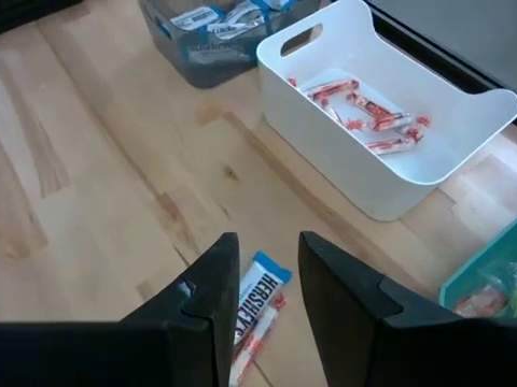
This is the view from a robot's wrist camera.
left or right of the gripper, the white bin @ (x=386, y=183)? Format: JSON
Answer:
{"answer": "right"}
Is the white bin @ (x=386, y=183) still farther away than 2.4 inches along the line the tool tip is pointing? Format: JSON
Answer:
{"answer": true}
